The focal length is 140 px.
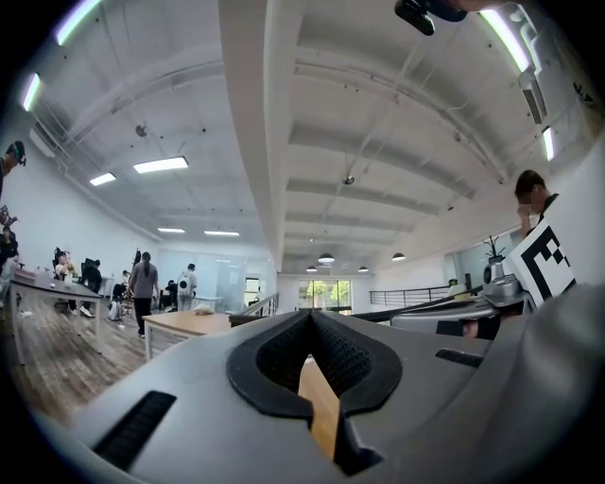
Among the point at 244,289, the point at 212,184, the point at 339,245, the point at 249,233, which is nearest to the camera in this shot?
the point at 212,184

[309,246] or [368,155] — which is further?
[309,246]

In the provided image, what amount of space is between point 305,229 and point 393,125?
4435mm

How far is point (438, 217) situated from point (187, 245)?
393.66 inches

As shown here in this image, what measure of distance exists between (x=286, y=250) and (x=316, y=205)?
9.914ft

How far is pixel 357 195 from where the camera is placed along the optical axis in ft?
12.41

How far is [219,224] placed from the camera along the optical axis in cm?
537.0

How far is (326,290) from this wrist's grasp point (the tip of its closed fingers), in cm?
675.3

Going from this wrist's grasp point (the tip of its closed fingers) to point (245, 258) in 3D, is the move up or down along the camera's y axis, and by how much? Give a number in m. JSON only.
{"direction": "down", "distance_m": 0.637}

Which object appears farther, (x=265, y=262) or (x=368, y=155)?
(x=265, y=262)

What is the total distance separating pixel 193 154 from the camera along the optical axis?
7.709 ft

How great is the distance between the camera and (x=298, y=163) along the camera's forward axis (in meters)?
2.90

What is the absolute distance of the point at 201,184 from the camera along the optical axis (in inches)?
129.50

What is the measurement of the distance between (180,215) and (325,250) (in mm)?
6351

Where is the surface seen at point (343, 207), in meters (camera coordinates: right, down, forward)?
(1.228, -1.089, 4.449)

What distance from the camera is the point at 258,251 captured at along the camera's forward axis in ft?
18.94

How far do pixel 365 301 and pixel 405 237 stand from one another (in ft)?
11.54

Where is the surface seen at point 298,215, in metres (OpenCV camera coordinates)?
(-0.253, -0.923, 4.957)

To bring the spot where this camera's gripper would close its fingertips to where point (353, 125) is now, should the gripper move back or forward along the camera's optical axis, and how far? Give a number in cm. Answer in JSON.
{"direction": "forward", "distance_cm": 184.7}

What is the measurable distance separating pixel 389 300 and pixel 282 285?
5.13 meters

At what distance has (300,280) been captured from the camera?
21.579 ft

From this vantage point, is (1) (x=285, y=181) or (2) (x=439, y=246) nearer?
(1) (x=285, y=181)

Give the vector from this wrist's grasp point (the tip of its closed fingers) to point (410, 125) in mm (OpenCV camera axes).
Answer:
(1820, -2074, 1617)

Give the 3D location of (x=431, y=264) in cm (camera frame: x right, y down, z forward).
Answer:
(503.0, 91.9, 458.4)

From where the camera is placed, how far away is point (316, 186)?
362.1 centimetres

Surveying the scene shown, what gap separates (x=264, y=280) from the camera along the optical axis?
5621 millimetres

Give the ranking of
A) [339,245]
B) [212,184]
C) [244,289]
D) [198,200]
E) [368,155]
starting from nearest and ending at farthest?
[368,155] → [212,184] → [198,200] → [244,289] → [339,245]
